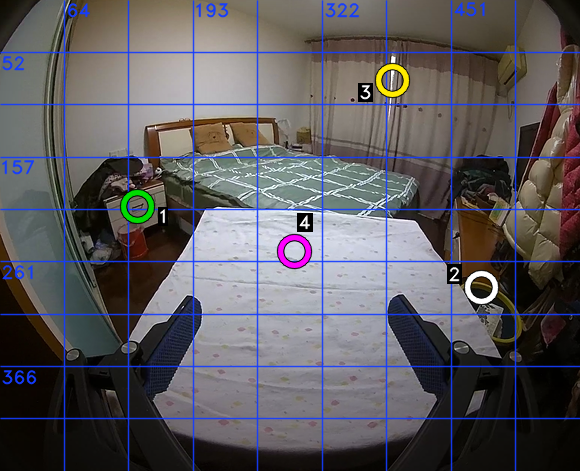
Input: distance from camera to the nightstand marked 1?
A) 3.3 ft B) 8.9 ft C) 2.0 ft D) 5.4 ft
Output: D
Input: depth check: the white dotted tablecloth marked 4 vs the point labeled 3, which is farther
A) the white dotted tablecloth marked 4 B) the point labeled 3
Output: B
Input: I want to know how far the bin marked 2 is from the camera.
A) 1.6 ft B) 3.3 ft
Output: A
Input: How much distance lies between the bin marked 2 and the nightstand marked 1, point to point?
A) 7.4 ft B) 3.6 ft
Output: A
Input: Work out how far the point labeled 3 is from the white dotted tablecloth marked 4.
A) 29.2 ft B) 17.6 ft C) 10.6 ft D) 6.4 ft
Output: C
